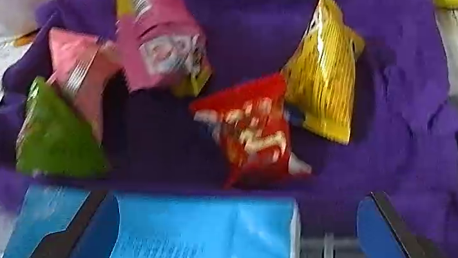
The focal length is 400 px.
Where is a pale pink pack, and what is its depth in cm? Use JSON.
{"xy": [76, 60], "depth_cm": 27.2}
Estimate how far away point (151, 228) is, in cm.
17.5
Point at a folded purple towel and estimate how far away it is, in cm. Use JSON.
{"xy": [399, 41], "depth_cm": 27.9}
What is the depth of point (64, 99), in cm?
26.0
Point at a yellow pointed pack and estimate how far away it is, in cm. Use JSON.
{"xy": [324, 70], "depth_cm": 24.2}
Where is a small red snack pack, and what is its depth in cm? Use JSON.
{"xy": [254, 131], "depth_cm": 21.7}
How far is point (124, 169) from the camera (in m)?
0.26
